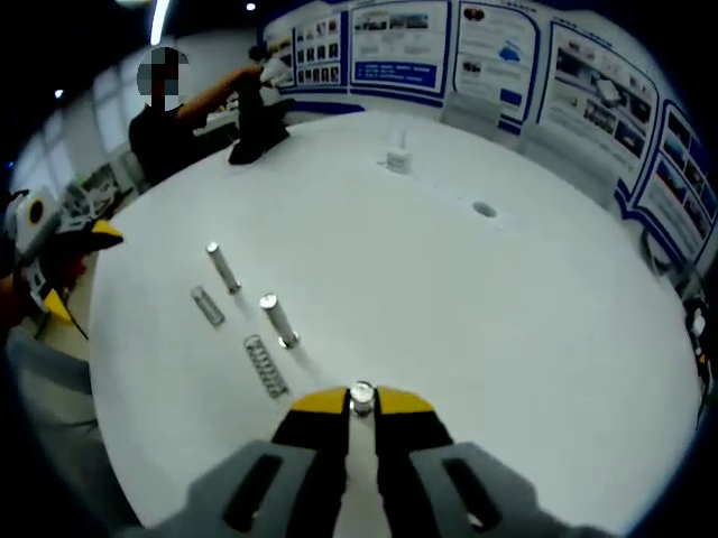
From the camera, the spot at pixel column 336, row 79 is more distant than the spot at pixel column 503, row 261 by 185 centimeters.
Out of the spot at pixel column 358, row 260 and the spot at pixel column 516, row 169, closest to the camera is the spot at pixel column 358, row 260.
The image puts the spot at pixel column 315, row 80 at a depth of 230 centimeters.
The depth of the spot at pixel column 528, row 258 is 26 centimeters.
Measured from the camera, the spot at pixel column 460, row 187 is 37 centimeters away.
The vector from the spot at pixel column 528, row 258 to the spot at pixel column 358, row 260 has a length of 22 centimeters.
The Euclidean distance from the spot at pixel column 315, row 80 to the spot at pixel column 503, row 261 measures 342 centimeters.
